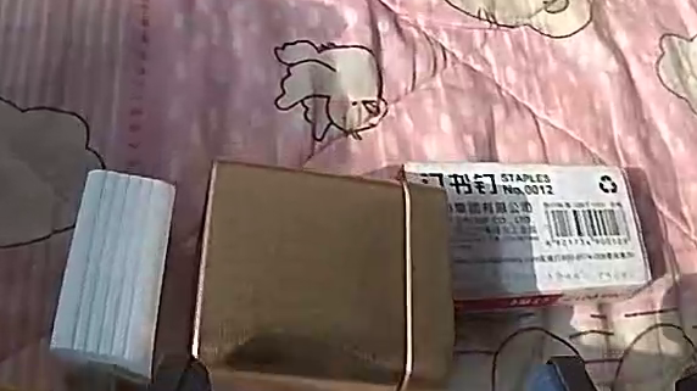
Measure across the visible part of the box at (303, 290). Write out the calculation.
Actual span ≈ 5.1 cm
Endpoints: (200, 278), (451, 308)
Span in pixels = sqrt((451 - 200)^2 + (308 - 278)^2) = 253 px
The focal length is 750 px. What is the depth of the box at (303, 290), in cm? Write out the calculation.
Distance from the camera = focal length * actual span / span in pixels = 750 * 5.1 / 253 = 15.1 cm
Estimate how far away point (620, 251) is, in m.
0.201
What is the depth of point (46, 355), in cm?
16.6
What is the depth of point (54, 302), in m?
0.172
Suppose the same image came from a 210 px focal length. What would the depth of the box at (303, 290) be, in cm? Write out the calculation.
Distance from the camera = focal length * actual span / span in pixels = 210 * 5.1 / 253 = 4.2 cm
